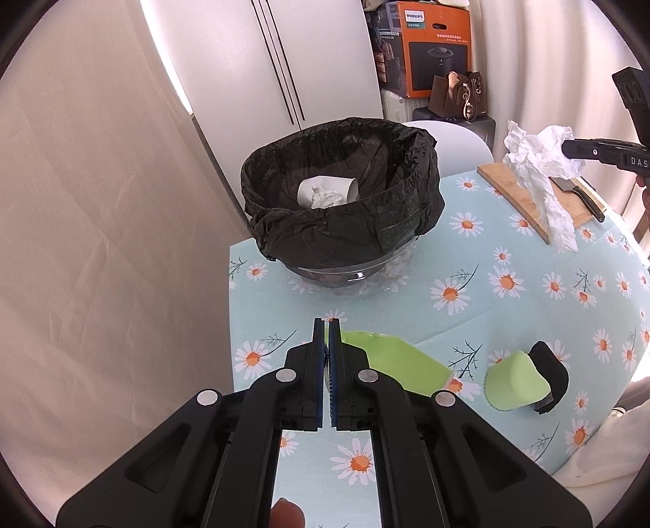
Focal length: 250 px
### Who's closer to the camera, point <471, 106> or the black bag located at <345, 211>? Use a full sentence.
Between point <471, 106> and the black bag located at <345, 211>, the one closer to the camera is the black bag located at <345, 211>.

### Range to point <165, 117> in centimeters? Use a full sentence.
The distance between the lens and point <165, 117> is 67.6 centimeters.

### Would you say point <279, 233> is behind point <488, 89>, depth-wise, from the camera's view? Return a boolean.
False

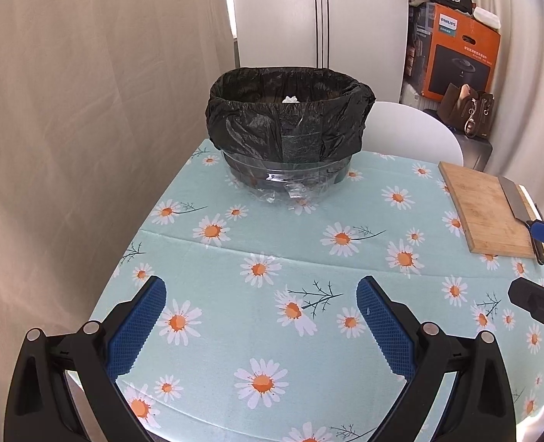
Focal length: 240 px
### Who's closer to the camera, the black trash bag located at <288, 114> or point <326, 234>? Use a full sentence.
Between the black trash bag located at <288, 114> and point <326, 234>, the one closer to the camera is the black trash bag located at <288, 114>.

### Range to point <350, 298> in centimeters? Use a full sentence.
The distance between the lens and point <350, 298> is 28.8 centimeters.

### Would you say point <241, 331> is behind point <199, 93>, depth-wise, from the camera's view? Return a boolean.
False

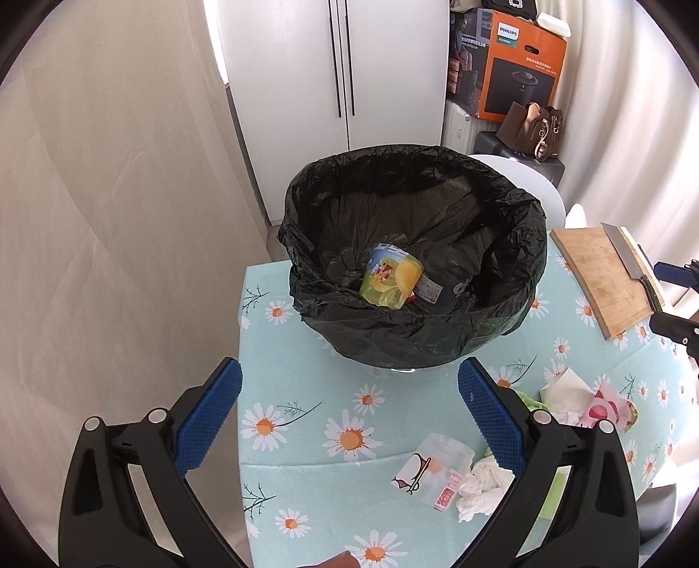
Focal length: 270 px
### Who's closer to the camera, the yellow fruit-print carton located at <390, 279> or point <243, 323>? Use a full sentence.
Between the yellow fruit-print carton located at <390, 279> and point <243, 323>, the one closer to the camera is the yellow fruit-print carton located at <390, 279>.

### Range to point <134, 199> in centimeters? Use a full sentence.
The distance between the lens and point <134, 199> is 36.9 centimeters.

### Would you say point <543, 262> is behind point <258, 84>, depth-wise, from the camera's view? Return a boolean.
False

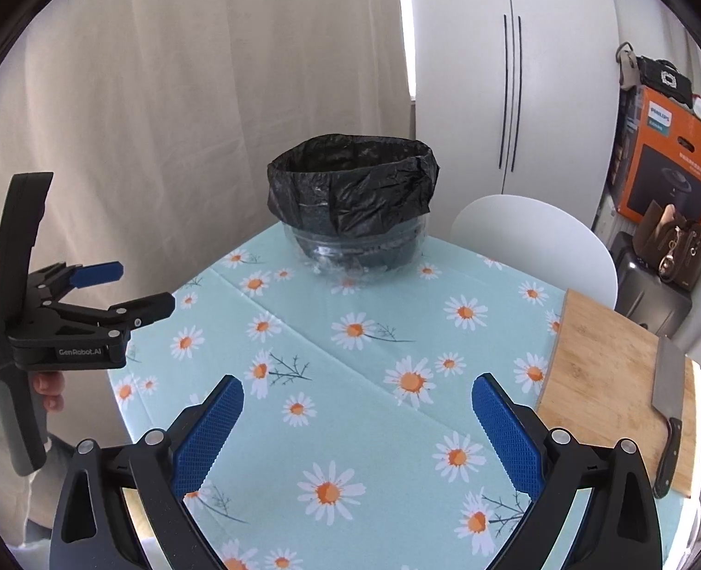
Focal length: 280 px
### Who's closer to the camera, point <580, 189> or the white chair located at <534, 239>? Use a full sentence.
Between point <580, 189> and the white chair located at <534, 239>, the one closer to the camera is the white chair located at <534, 239>.

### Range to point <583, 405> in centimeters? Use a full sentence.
The distance between the lens and point <583, 405> is 22.4 centimeters.

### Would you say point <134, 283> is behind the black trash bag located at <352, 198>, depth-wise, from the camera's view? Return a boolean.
True

